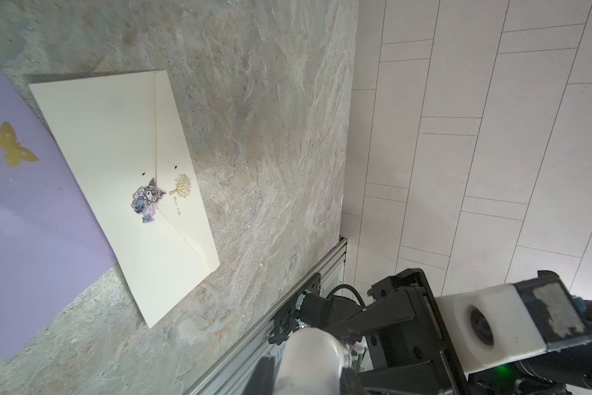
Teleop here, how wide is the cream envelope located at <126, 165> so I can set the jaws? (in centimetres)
10 cm
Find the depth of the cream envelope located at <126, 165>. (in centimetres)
23 cm
